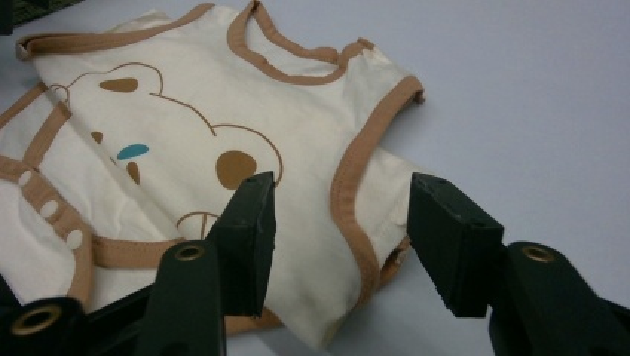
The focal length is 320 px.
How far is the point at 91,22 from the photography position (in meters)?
0.29

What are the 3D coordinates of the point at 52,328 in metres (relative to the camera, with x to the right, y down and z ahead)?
(-0.040, 0.023, 0.049)

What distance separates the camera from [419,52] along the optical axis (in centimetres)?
23.2

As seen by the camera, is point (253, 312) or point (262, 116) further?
point (262, 116)

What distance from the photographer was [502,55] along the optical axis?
8.80 inches

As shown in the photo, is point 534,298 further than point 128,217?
No

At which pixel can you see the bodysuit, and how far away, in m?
[223, 89], 0.193 m

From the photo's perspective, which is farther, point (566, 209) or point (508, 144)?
point (508, 144)

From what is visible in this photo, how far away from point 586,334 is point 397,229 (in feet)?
0.29

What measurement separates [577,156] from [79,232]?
0.828 feet

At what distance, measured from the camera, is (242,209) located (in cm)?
7.7

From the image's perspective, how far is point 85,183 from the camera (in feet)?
0.57

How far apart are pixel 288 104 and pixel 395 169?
7.4 centimetres

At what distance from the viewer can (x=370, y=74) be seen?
195 mm

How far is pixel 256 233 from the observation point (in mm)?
70

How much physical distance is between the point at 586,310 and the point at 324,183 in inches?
4.38

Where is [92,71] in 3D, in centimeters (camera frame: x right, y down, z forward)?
(-14.9, -7.1, 21.5)

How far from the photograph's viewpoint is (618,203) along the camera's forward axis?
15.1 centimetres
